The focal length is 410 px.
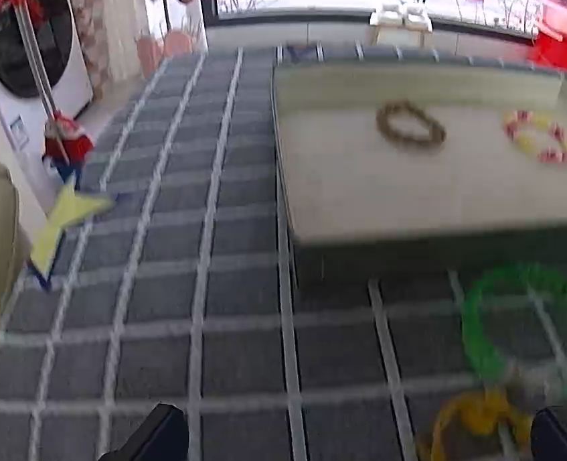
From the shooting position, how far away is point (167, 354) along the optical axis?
18.0 cm

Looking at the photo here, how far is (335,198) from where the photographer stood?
0.797ft

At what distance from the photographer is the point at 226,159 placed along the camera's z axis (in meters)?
0.284

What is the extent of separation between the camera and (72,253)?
0.234m

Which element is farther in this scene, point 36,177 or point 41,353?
point 36,177

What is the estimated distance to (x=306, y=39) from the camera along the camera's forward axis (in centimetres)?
189.2

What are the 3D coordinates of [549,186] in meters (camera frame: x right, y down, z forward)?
(0.182, -0.037, 0.244)

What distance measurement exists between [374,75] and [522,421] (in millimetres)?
285

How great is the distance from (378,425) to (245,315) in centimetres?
8.0

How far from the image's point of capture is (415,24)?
1.617 metres

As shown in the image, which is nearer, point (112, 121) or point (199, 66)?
point (112, 121)

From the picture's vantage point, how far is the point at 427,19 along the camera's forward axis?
5.376 ft

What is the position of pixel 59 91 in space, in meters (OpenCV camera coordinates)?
(-0.911, -0.575, 1.421)

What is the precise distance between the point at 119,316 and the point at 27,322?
0.210 ft

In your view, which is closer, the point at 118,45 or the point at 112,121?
the point at 112,121

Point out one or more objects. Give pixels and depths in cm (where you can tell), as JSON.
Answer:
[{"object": "green ring", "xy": [532, 327]}, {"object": "grey checked cloth", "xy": [221, 341], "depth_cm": 18.3}, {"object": "yellow ring", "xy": [478, 451]}, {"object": "pink-and-yellow bead bracelet", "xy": [539, 137]}, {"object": "shallow beige tray", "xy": [489, 207], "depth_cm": 23.0}]

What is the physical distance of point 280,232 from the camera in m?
0.229

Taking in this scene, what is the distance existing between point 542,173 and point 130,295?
0.280m
